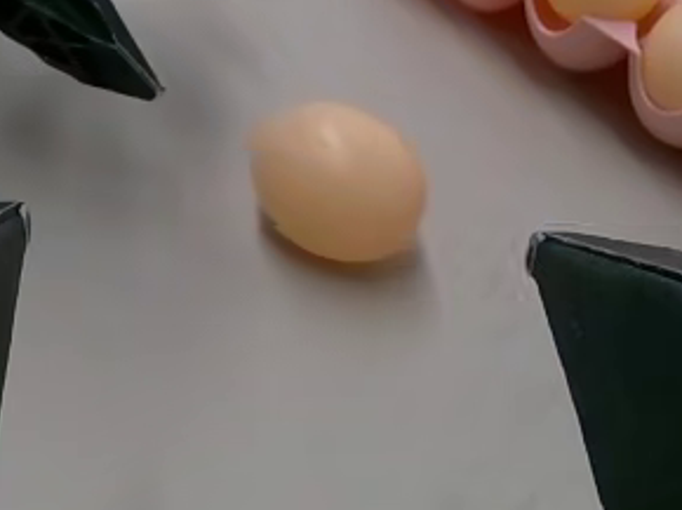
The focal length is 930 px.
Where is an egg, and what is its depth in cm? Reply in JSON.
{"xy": [342, 182], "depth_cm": 23.9}
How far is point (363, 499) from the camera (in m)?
0.202
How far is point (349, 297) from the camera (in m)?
0.246
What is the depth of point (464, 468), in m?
0.211
